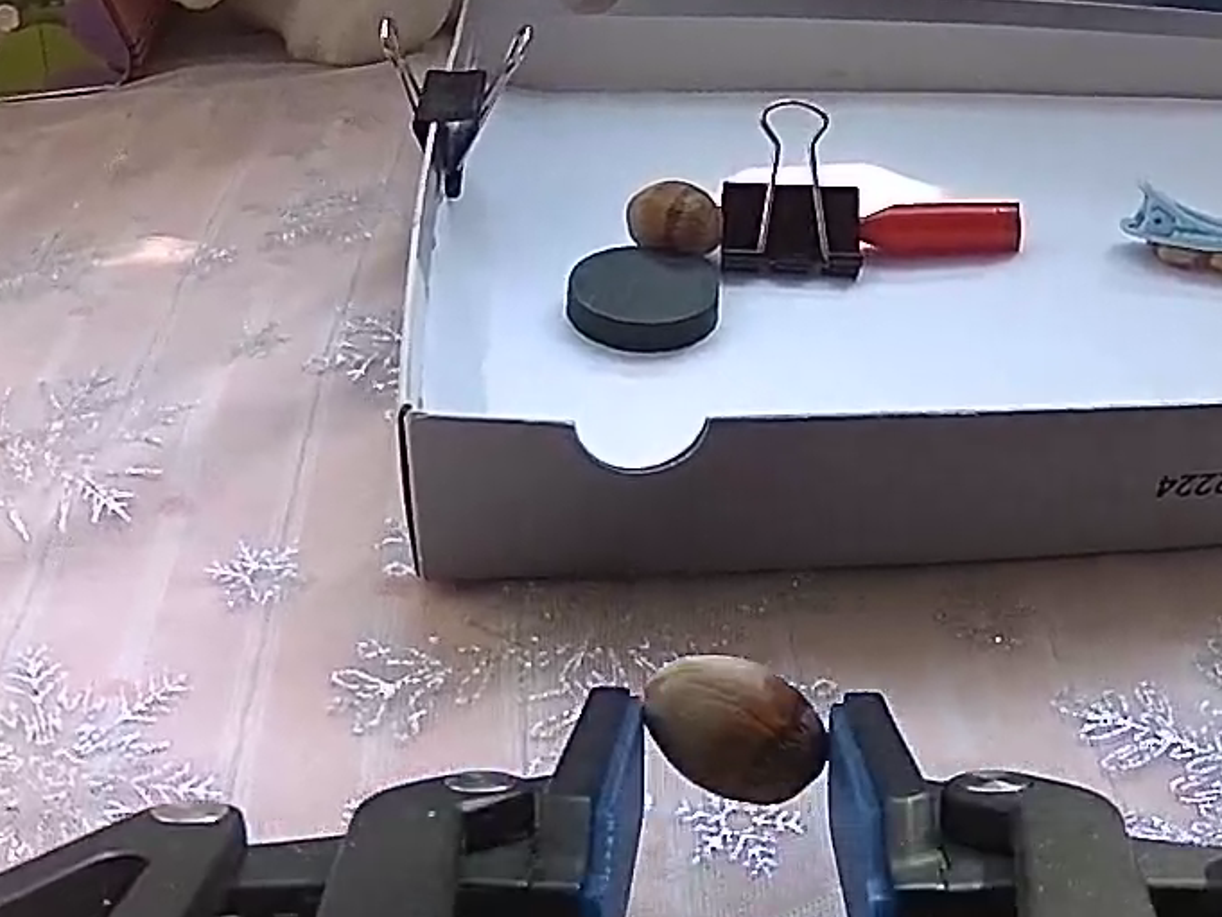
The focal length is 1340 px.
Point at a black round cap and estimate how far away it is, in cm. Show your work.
Location: (636, 300)
Endpoints: (567, 299), (718, 299)
Size in the image = 718 - 567 = 151 px
Real size: about 3.2 cm
Distance = focal length * real size / size in the image = 1340 * 3.2 / 151 = 28.4 cm
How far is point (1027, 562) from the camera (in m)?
0.237
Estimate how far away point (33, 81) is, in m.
0.411
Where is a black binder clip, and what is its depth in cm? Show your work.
Location: (774, 227)
Endpoints: (724, 186), (858, 190)
Size in the image = sqrt((858 - 724)^2 + (190 - 186)^2) = 134 px
Real size: about 3.2 cm
Distance = focal length * real size / size in the image = 1340 * 3.2 / 134 = 32.0 cm
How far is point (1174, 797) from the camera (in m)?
0.192
